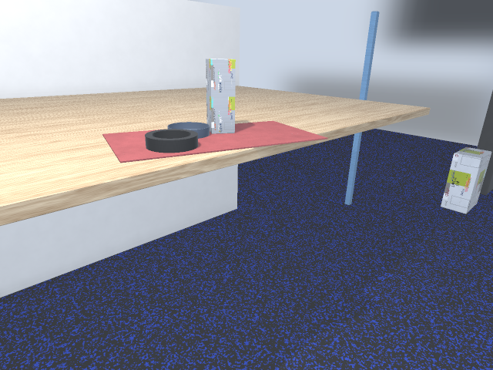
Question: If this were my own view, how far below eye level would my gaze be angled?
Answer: 21 degrees

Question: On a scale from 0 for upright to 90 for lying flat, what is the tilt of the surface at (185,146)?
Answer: 0 degrees

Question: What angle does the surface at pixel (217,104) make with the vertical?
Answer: 0 degrees

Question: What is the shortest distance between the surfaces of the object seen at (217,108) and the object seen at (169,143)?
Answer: 3 inches

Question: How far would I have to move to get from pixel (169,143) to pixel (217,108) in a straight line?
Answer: 8 inches

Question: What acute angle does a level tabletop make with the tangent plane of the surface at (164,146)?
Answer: 90 degrees

